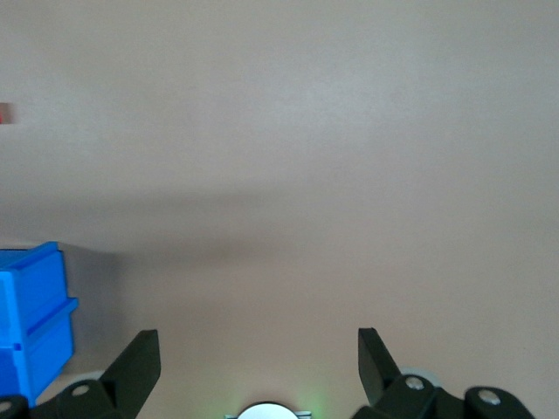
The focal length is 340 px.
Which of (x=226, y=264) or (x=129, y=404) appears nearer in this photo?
(x=129, y=404)

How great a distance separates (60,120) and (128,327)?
0.417 meters

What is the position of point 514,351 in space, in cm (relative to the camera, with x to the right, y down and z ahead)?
(48.1, 29.1, 69.3)

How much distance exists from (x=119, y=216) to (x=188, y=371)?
35.0 cm

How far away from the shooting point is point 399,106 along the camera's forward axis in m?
0.600

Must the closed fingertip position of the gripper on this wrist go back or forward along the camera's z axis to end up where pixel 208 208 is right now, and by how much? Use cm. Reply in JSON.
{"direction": "forward", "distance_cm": 47.1}

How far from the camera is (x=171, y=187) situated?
0.627 metres

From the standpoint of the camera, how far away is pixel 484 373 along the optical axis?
70.2cm

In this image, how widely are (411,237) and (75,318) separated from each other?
0.686 meters

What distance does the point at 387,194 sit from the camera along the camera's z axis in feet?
2.068

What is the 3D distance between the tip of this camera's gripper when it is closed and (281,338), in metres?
0.559

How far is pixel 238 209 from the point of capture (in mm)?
635

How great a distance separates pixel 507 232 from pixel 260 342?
0.531 m

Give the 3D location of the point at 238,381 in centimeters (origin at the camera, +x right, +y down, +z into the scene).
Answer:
(-9.0, 35.9, 70.6)

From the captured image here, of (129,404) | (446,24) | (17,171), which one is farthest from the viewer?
(17,171)

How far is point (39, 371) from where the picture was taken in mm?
566

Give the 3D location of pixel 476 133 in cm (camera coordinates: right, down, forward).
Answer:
(35.4, -14.0, 60.9)

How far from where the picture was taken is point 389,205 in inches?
24.98

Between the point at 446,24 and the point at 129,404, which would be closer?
the point at 129,404

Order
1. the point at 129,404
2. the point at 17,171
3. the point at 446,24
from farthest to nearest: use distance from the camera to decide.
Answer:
1. the point at 17,171
2. the point at 446,24
3. the point at 129,404

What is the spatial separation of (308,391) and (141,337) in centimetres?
66.6

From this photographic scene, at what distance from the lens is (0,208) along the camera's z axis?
63.4 cm

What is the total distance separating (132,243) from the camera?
647mm

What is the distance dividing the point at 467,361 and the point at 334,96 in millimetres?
604

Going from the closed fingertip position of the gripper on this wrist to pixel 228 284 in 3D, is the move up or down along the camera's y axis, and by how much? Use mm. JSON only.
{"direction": "down", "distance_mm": 84}

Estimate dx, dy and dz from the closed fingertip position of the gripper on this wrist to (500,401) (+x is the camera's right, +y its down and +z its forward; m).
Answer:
(0.071, -0.008, -0.072)

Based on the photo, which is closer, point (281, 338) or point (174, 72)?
point (174, 72)
